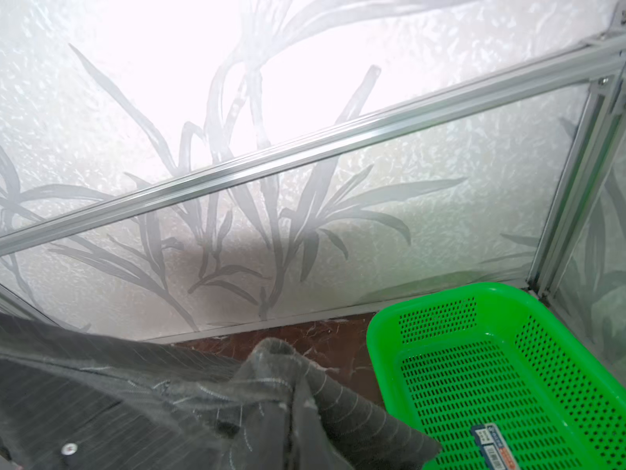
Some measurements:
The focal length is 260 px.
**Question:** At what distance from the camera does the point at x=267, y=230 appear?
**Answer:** 51.8 cm.

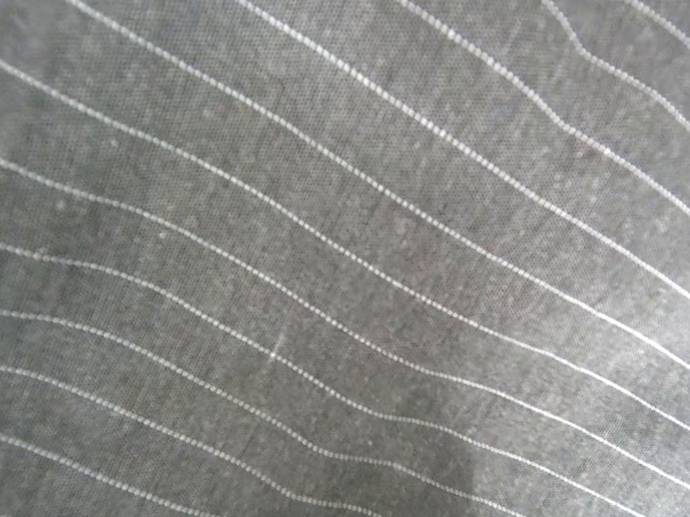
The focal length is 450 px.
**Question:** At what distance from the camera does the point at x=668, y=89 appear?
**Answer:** 9.3 cm.

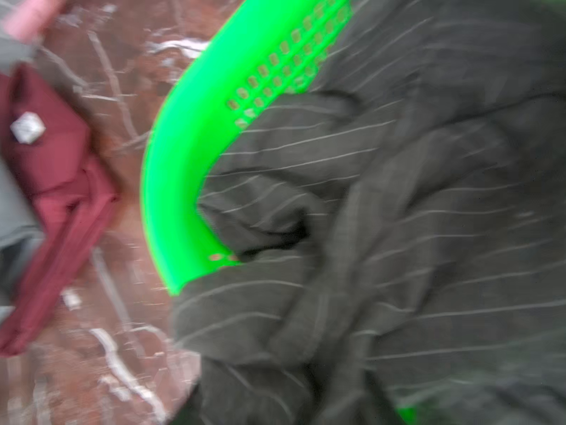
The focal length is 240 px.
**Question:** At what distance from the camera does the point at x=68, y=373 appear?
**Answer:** 25.4 cm.

